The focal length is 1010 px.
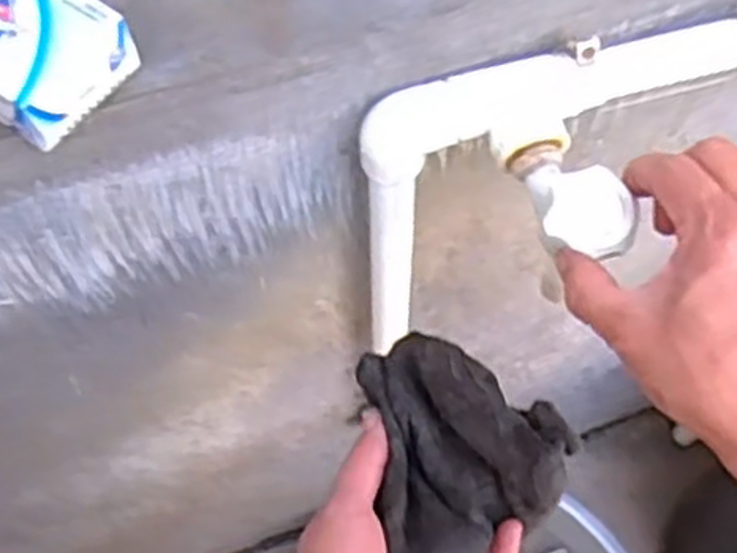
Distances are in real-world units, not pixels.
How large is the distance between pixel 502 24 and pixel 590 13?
0.056 m

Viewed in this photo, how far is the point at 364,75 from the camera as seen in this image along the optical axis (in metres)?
0.513

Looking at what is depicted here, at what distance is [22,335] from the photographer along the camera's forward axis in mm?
619

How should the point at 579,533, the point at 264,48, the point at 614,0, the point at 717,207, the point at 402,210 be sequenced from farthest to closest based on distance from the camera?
the point at 579,533, the point at 402,210, the point at 614,0, the point at 264,48, the point at 717,207

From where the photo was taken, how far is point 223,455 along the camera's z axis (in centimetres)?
96.0

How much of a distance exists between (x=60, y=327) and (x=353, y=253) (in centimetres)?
19.8

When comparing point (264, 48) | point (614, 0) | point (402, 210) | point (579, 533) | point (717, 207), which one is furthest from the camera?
point (579, 533)

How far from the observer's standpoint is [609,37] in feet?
1.857

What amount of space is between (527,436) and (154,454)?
490 mm

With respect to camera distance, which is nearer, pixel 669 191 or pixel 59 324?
pixel 669 191

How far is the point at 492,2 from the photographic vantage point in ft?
1.641

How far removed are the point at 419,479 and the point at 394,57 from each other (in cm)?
21.3

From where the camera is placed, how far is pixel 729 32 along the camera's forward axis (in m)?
0.548

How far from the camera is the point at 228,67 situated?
476 millimetres

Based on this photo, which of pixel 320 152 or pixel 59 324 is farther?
pixel 59 324

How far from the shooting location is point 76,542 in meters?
1.053

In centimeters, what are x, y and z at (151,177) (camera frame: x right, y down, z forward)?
(-11.4, -5.2, 52.5)

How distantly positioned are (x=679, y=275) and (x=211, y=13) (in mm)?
251

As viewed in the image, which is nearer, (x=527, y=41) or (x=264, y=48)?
(x=264, y=48)

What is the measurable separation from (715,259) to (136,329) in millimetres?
395

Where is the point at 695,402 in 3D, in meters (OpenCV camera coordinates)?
(0.127, 0.049, 0.403)

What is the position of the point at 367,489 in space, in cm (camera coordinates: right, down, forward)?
(-0.1, 10.4, 49.5)

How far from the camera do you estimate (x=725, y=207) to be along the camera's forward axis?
412 millimetres
